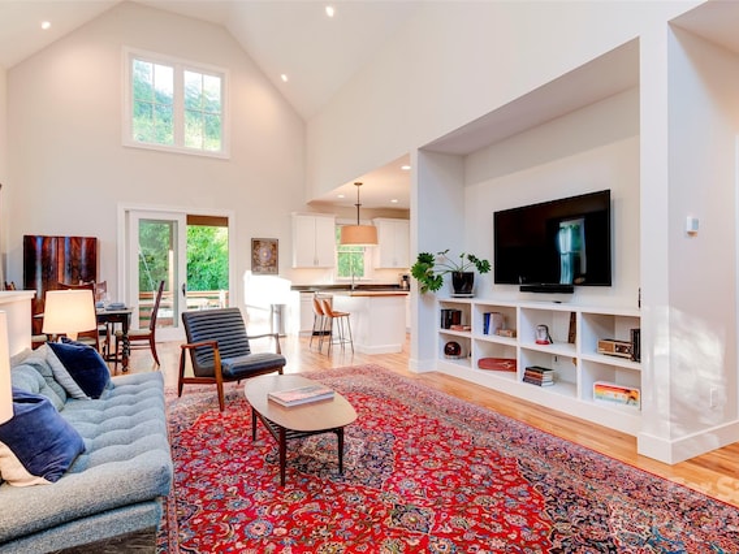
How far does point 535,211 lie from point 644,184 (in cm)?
161

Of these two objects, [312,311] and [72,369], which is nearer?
[72,369]

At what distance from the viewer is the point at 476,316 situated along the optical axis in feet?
15.9

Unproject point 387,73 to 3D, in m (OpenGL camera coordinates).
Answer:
(0.25, 2.78, -5.92)

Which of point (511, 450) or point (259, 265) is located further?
point (259, 265)

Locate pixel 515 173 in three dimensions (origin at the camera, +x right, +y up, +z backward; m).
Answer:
(1.65, 1.16, -4.81)

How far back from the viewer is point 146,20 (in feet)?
24.9

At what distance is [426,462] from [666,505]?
1.28 meters

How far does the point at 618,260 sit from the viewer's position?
145 inches

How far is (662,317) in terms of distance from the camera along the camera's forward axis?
269cm

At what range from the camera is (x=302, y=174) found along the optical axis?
8.99 meters

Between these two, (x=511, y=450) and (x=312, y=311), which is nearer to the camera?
(x=511, y=450)

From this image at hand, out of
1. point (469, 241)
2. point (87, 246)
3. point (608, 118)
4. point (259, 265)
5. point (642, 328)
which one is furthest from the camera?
point (259, 265)

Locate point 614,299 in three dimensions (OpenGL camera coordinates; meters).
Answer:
(2.16, -0.20, -3.74)

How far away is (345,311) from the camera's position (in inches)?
279

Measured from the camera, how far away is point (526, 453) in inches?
111

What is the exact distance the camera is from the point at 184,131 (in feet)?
26.1

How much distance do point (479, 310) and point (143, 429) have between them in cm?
358

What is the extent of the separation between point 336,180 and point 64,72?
4569mm

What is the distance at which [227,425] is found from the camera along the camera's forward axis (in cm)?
344

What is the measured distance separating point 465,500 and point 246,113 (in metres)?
8.07

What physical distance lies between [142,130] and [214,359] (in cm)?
553

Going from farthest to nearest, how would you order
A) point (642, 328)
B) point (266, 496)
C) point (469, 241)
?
point (469, 241) > point (642, 328) > point (266, 496)
